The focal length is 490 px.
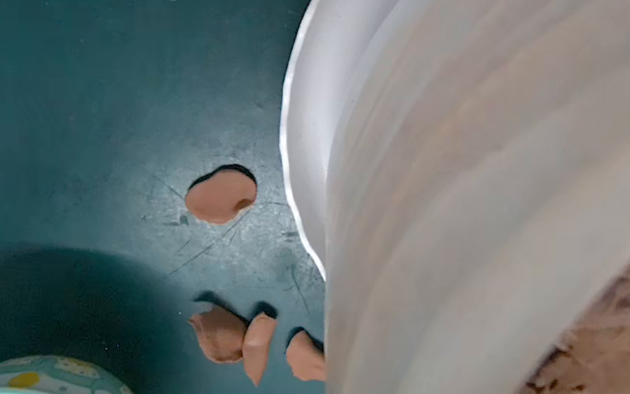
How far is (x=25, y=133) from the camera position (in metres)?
0.22

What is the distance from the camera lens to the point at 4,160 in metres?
0.22

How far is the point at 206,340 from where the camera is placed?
0.838 ft

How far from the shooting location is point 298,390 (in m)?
0.28

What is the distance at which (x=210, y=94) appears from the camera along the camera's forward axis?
0.21 m

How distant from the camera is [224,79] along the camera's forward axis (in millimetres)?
206

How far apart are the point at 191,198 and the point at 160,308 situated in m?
0.06

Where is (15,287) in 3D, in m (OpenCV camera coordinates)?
(-0.140, 0.040, 0.250)

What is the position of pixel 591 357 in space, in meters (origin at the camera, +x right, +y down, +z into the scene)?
(0.070, 0.038, 0.117)

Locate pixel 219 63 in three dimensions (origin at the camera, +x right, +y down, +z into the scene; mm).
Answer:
(-38, -51, 204)

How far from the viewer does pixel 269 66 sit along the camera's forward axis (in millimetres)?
204

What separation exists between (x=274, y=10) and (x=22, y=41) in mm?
99

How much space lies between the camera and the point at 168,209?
9.15 inches

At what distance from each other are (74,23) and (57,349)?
0.508ft

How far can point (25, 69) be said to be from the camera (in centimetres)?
20.7

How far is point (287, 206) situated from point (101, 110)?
8.7 centimetres
